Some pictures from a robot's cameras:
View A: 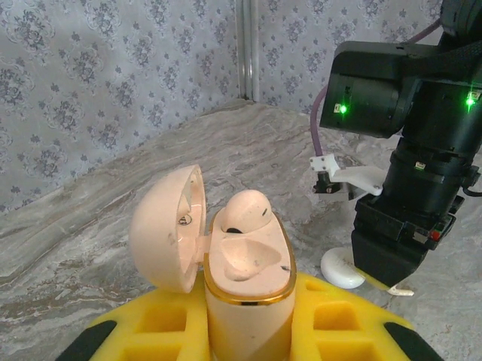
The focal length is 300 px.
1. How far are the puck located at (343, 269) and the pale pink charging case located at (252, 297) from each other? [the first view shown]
~284 mm
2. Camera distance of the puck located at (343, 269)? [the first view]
About 315 mm.
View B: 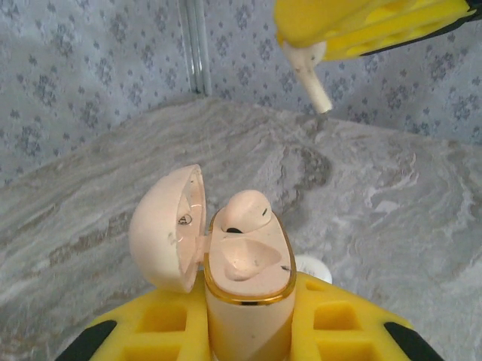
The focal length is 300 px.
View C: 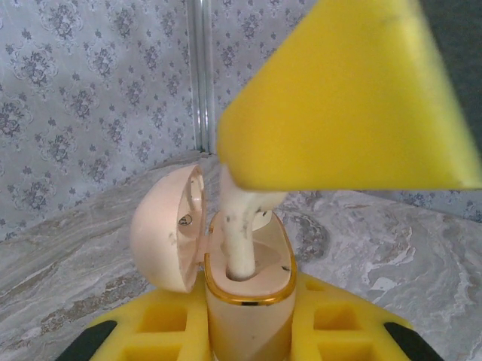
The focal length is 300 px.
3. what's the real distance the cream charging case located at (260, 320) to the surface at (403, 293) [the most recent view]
They're about 370 mm apart.
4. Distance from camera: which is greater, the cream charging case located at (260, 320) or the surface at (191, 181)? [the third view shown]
I think the surface at (191, 181).
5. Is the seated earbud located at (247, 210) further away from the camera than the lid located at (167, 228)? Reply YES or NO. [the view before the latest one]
YES
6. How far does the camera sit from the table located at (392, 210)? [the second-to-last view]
I'd say 364 mm.
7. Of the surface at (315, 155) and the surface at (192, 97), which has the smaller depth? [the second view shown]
It's the surface at (315, 155).
